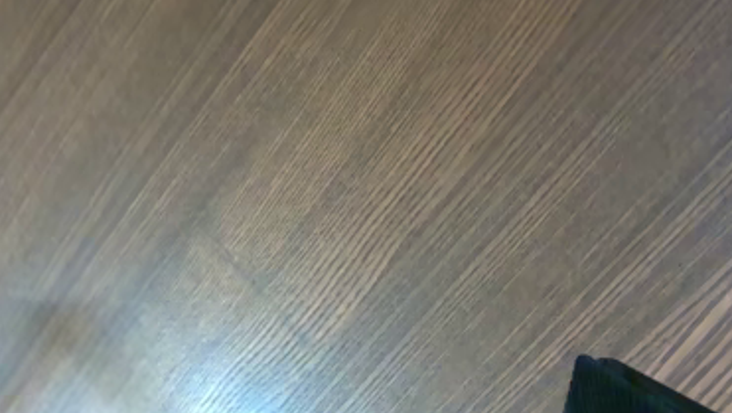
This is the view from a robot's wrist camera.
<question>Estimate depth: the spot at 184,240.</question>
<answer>371 mm</answer>
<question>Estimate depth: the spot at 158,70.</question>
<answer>377 mm</answer>
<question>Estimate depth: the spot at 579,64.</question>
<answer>313 mm</answer>
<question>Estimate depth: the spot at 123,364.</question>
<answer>384 mm</answer>
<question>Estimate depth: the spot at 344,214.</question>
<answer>345 mm</answer>
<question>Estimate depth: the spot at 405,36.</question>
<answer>335 mm</answer>
